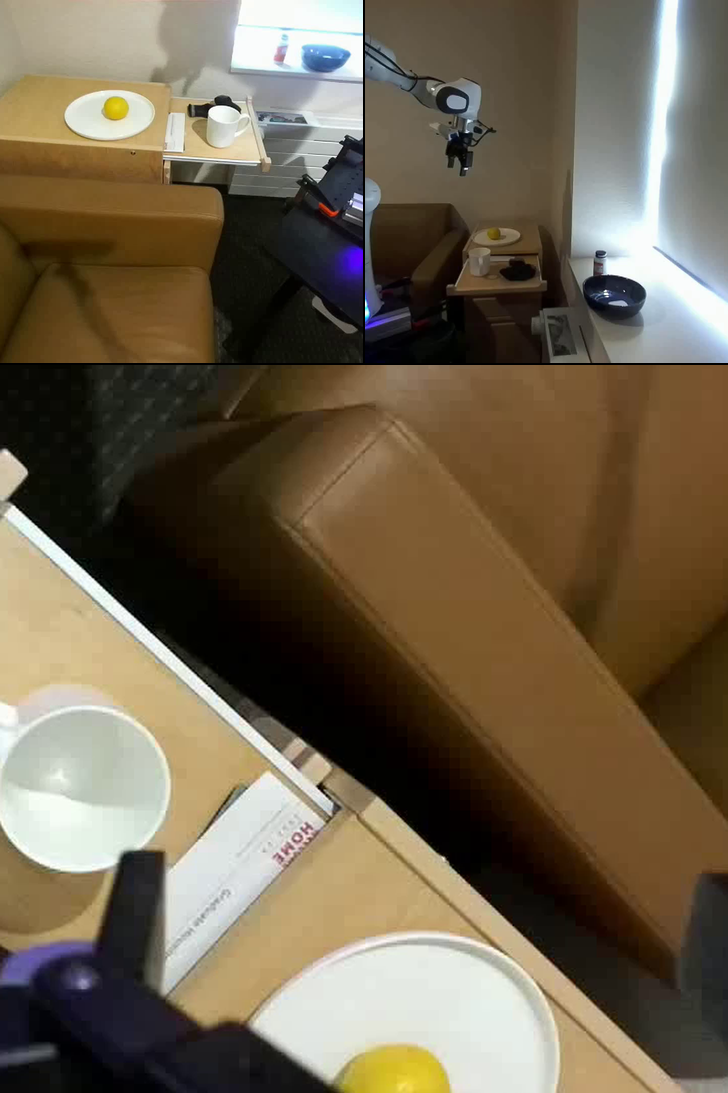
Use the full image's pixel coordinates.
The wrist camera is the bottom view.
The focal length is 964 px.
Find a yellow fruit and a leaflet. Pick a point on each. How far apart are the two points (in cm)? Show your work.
Yellow fruit: pixel (394, 1075), depth ≈ 62.3 cm
Leaflet: pixel (233, 871), depth ≈ 62.5 cm
Difference across the image ≈ 16.8 cm
Depth difference = 62.5 - 62.3 = 0.2 cm
Straight-line distance = √(difference across the image² + depth difference²) = √(16.8² + 0.2²) = 16.8 cm
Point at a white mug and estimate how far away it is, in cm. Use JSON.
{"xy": [83, 790], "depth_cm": 56.9}
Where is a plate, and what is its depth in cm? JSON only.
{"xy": [457, 990], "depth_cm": 64.6}
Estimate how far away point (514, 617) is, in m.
0.629
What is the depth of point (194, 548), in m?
0.900
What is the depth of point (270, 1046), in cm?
9.5
